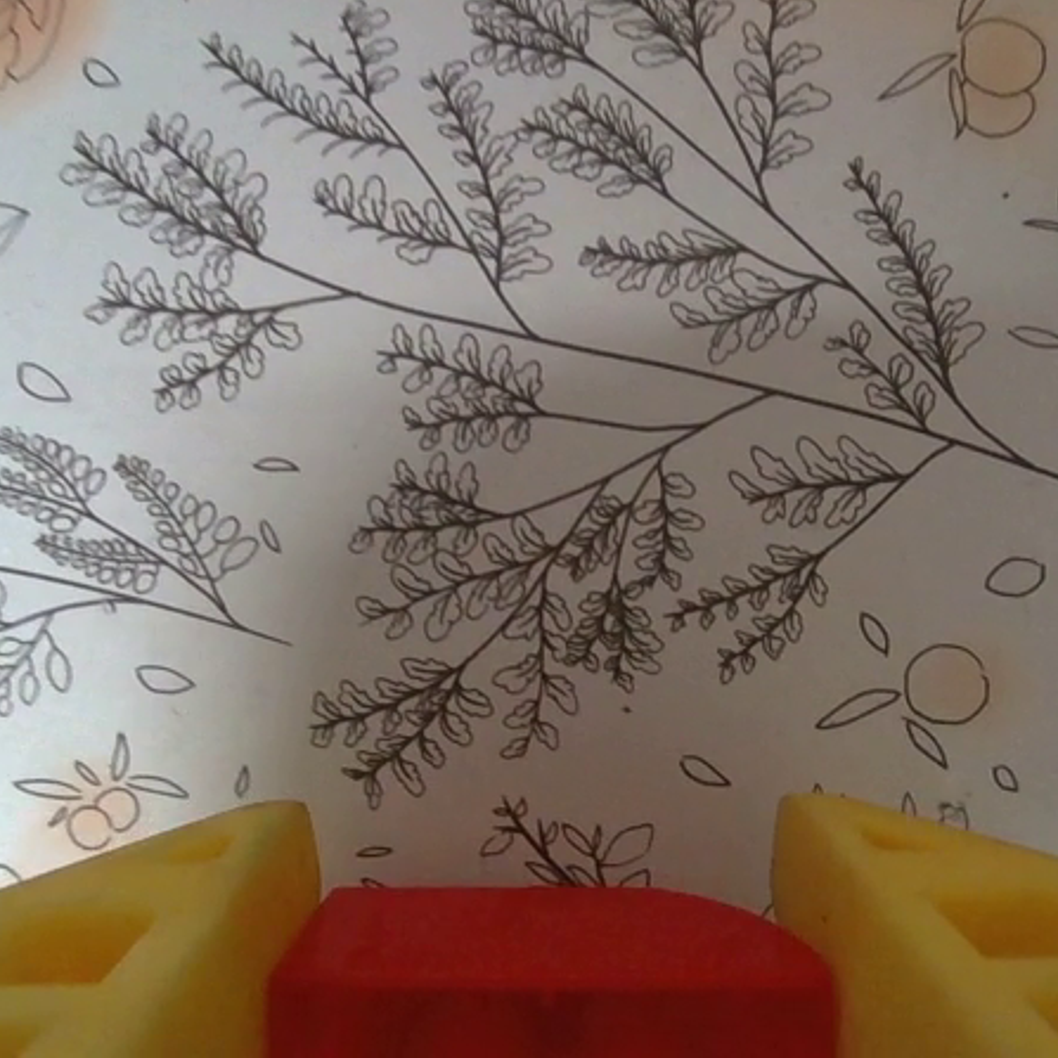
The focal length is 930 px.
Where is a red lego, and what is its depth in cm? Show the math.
Location: (552, 978)
Opposite edges: (275, 972), (829, 972)
Apparent size = 829 - 275 = 554 px
Actual size: about 4.8 cm
Distance = focal length * actual size / apparent size = 930 * 4.8 / 554 = 8.1 cm
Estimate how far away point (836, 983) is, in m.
0.076
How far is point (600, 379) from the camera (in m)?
0.103
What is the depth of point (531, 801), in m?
0.101
